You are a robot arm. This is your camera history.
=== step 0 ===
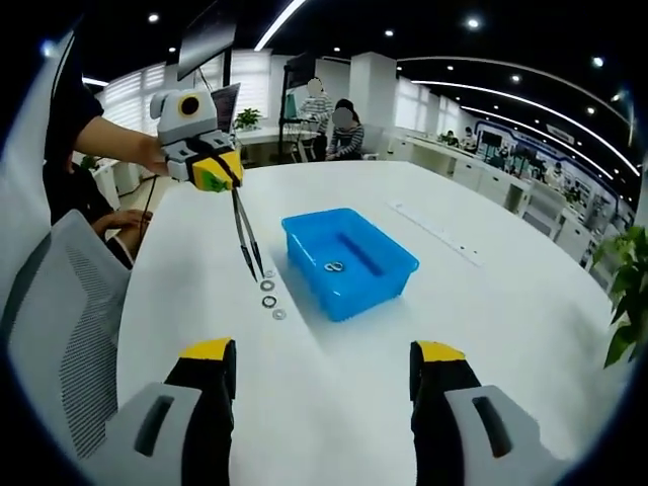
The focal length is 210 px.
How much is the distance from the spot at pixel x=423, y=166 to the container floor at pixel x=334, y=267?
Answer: Close to 3.25 m.
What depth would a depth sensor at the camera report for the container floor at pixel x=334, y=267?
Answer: It's about 0.29 m away.
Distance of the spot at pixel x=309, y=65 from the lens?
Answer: 1.28 m.
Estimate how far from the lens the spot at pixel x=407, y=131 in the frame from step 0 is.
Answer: I'd say 4.45 m.
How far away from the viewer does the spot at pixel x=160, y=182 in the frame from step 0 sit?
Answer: Its depth is about 2.81 m.
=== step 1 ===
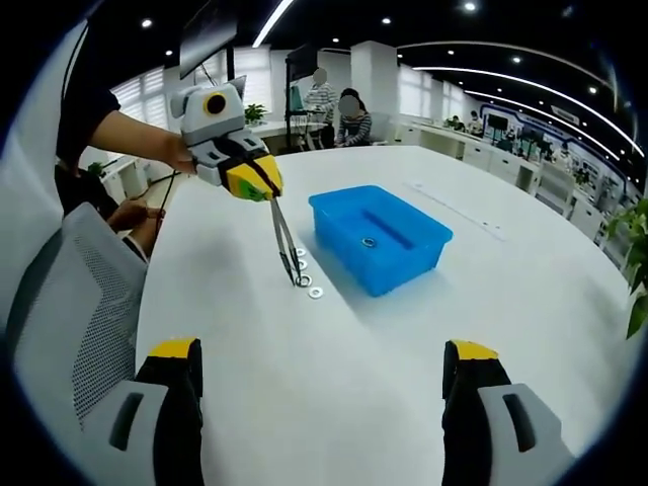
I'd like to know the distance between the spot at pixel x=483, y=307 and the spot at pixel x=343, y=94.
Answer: Around 2.23 m, point to point.
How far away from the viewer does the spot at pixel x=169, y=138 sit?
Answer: It's roughly 0.21 m from the lens.
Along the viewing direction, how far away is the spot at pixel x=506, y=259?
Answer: 0.25 m from the camera.
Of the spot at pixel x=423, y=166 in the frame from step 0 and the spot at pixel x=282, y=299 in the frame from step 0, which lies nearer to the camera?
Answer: Closer: the spot at pixel x=282, y=299 in the frame from step 0
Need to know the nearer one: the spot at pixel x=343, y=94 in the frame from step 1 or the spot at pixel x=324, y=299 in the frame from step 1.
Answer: The spot at pixel x=324, y=299 in the frame from step 1 is closer.
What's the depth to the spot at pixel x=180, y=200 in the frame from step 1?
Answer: Its depth is about 0.45 m.
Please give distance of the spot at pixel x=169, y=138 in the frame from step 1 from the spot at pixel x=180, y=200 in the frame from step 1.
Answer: I'd say 0.29 m.
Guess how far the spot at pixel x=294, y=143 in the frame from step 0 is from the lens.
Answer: Approximately 2.13 m.
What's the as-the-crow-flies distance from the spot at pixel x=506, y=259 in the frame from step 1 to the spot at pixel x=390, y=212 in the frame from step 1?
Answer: approx 0.22 m
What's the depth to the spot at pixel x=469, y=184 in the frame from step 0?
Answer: 2.00 m, roughly.
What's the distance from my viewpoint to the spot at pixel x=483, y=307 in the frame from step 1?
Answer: 0.19 m from the camera.
